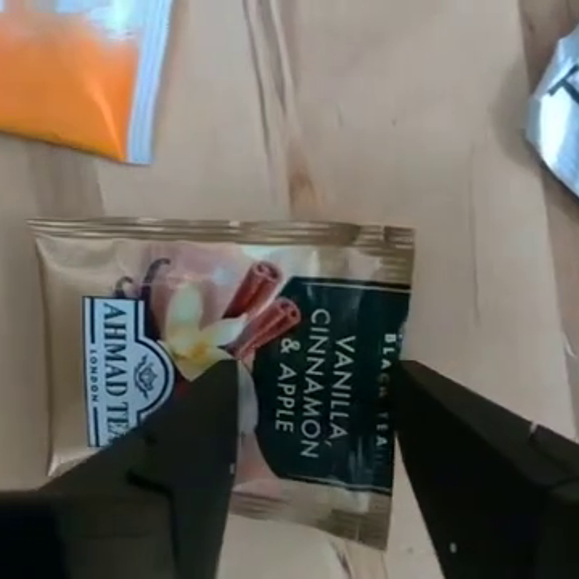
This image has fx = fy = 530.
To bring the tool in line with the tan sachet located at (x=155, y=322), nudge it left.
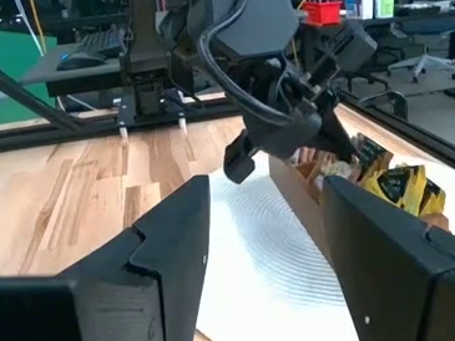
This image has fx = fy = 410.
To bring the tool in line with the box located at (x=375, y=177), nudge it right.
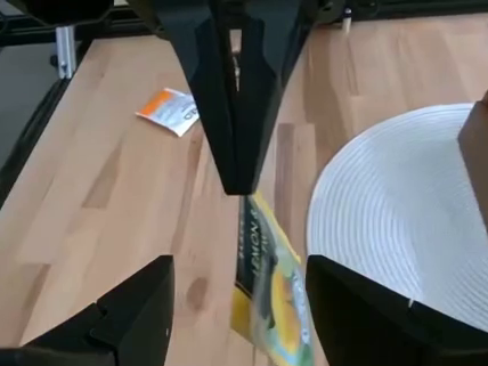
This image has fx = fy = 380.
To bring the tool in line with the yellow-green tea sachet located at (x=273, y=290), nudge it right.
